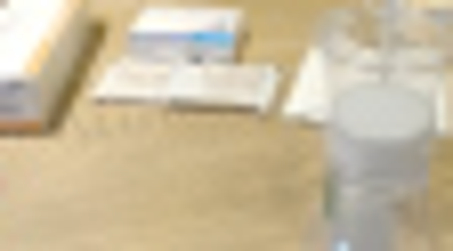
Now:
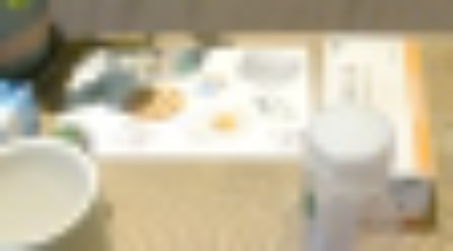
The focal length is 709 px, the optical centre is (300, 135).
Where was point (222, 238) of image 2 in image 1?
out of view
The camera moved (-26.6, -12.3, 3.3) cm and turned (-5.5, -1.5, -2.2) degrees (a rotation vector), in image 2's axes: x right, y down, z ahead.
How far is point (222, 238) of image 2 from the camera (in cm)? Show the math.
In image 1: out of view, so can't triangulate
Depth ≈ 47.7 cm
